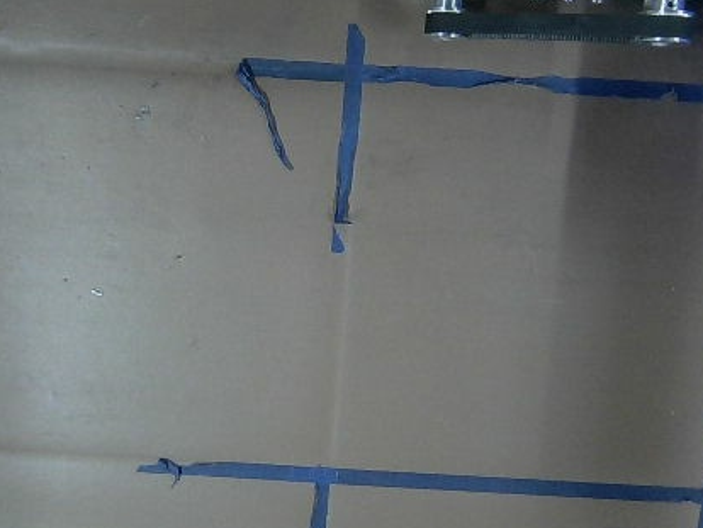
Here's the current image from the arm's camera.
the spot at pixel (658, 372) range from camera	48.6 centimetres
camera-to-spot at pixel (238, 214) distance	45.5 centimetres
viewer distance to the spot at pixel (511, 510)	49.5 centimetres
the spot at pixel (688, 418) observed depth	49.2 centimetres
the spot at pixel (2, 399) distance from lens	46.3 centimetres
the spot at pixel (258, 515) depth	48.5 centimetres
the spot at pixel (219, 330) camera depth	46.5 centimetres
